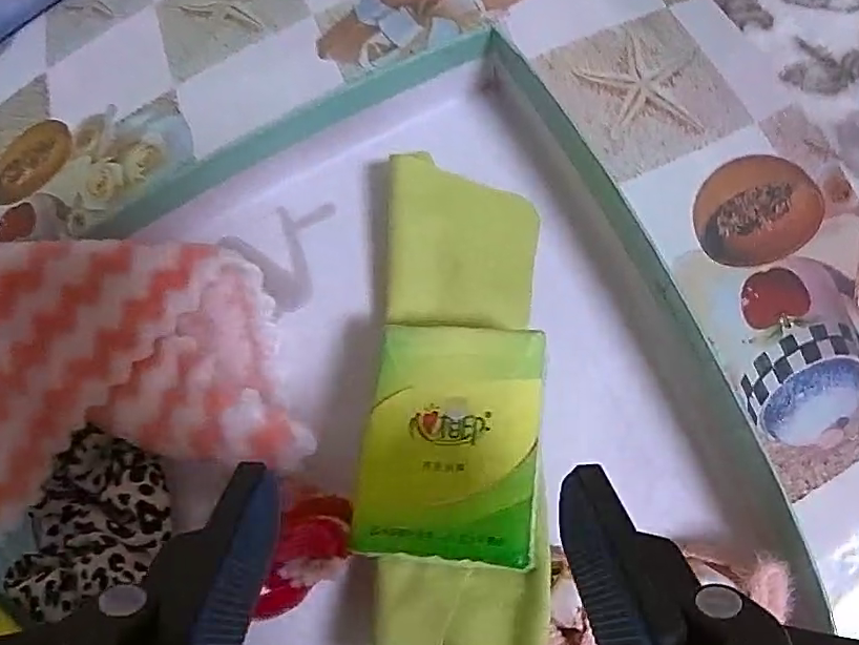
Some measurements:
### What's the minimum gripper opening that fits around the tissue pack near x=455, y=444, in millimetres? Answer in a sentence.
Side to side, the width of the tissue pack near x=455, y=444 is about 45 mm.

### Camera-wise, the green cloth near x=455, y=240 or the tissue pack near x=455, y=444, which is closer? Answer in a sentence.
When the green cloth near x=455, y=240 and the tissue pack near x=455, y=444 are compared by distance to the camera, the closer is the tissue pack.

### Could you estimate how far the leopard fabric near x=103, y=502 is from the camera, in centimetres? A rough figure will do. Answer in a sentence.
The z-distance from the camera to the leopard fabric near x=103, y=502 is 18 cm.

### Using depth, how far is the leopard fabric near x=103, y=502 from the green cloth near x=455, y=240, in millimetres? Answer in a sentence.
Measured in 3D, the distance from the leopard fabric near x=103, y=502 to the green cloth near x=455, y=240 is 142 mm.

